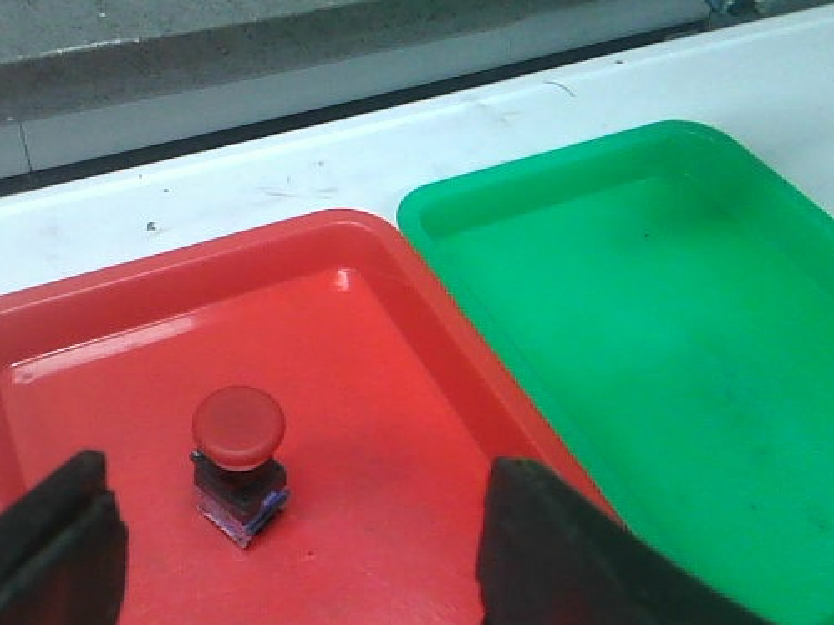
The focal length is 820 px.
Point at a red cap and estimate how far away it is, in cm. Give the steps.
Location: (238, 426)
Endpoints: (208, 457), (270, 394)
Size in pixels = √((270 - 208)² + (457 - 394)²) = 88 px
Actual size ≈ 3.7 cm
Depth = focal length · actual size / size in pixels = 820 · 3.7 / 88 = 34.5 cm
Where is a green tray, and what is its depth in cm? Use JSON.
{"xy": [650, 278], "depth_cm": 51.3}
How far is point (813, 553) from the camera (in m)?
0.394
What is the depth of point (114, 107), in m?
0.522
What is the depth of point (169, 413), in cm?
42.5
